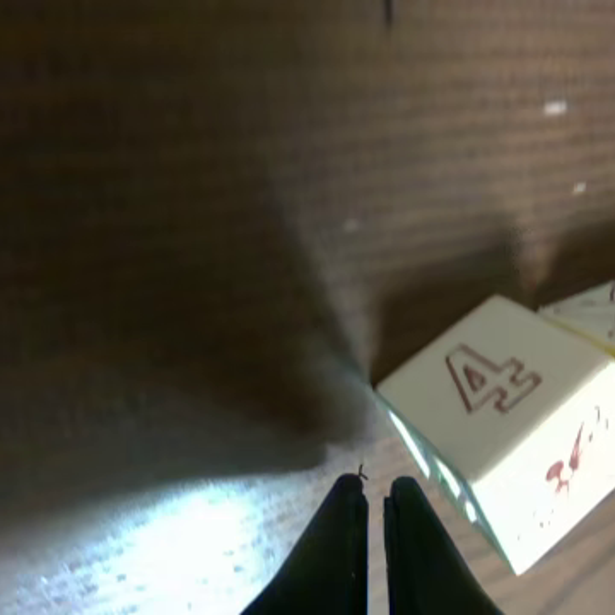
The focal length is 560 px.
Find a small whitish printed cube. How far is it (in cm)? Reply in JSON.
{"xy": [506, 402], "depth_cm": 8.7}
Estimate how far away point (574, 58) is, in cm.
9.9
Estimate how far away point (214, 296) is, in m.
0.08
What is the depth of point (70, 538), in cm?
8.3
